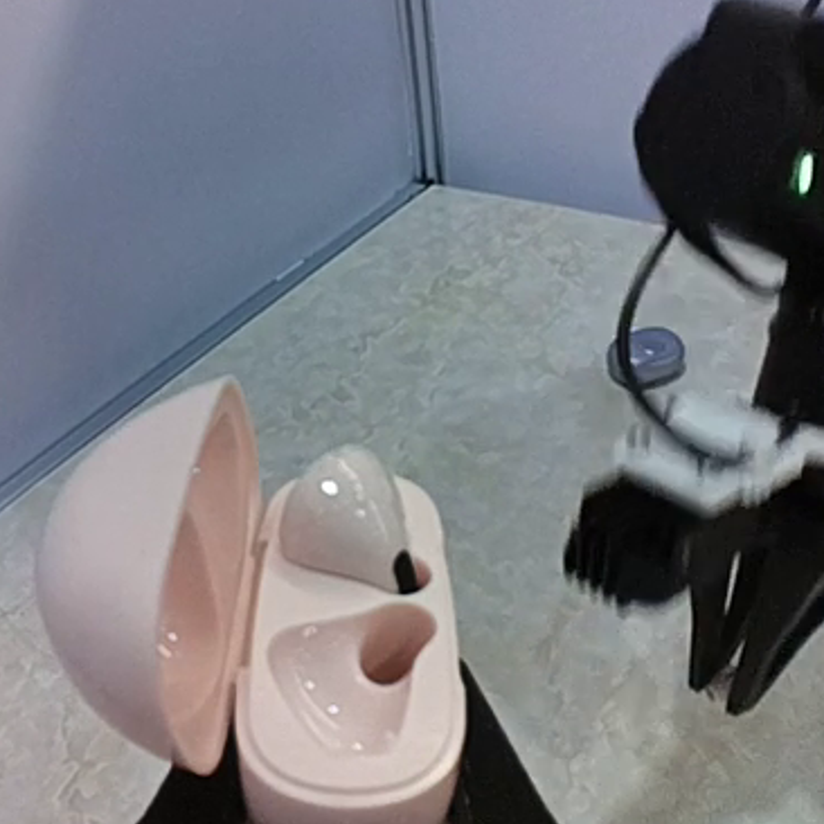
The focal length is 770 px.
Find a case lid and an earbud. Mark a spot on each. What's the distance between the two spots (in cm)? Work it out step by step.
Case lid: at (140, 584), depth ≈ 5.8 cm
Earbud: at (341, 527), depth ≈ 7.7 cm
Gap in the image plane ≈ 1.6 cm
Depth gap = 7.7 - 5.8 = 1.9 cm
Distance = √(gap in the image plane² + depth gap²) = √(1.6² + 1.9²) = 2.5 cm
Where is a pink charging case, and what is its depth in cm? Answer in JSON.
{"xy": [185, 629], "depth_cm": 6.4}
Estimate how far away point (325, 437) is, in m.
0.55
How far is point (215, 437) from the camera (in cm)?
8.0
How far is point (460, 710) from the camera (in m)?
0.06
